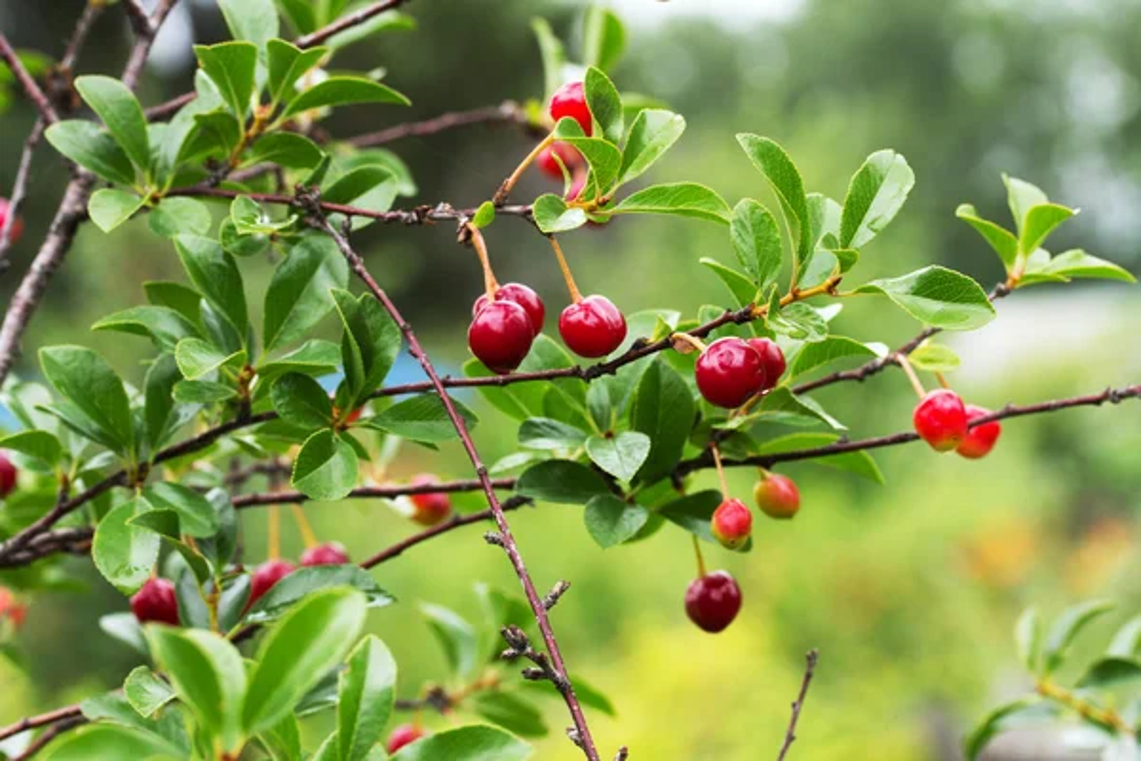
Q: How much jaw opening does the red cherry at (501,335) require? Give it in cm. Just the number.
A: 1.7
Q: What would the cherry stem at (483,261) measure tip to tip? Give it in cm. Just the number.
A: 2.0
